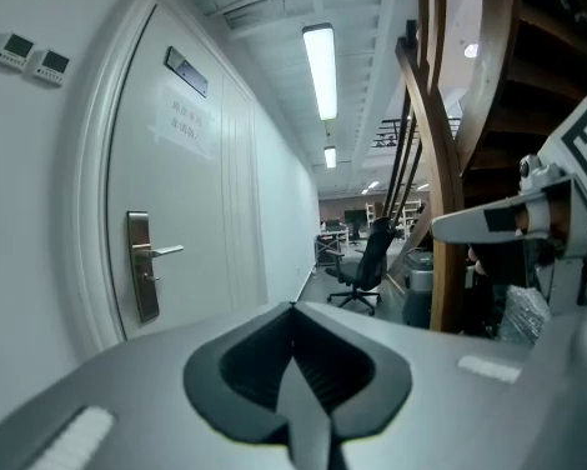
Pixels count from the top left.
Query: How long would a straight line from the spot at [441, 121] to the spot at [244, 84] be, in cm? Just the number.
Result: 130
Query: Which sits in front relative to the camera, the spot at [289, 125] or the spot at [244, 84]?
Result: spot at [244, 84]
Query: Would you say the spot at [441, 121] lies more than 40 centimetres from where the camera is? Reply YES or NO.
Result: YES
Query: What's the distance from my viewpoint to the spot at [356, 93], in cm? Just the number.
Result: 176
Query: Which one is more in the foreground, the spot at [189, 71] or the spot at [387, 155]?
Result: spot at [189, 71]
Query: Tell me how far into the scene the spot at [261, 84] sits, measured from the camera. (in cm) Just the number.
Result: 138
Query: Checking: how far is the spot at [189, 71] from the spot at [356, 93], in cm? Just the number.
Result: 193
